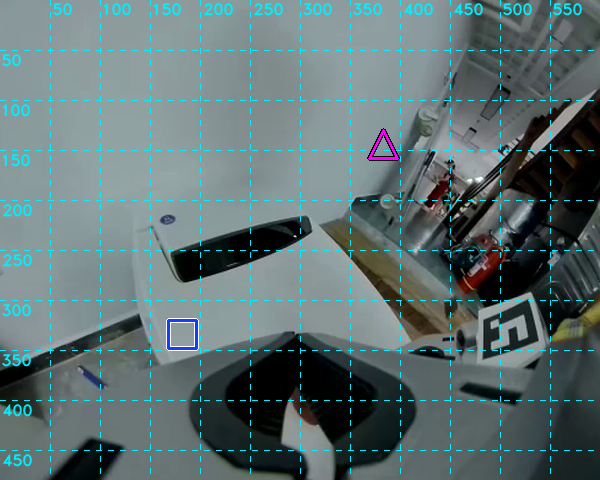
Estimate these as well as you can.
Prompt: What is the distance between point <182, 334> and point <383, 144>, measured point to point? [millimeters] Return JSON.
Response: {"answer_mm": 1329}

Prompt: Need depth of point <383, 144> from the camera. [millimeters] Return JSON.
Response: {"answer_mm": 1064}

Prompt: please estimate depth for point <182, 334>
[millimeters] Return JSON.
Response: {"answer_mm": 162}

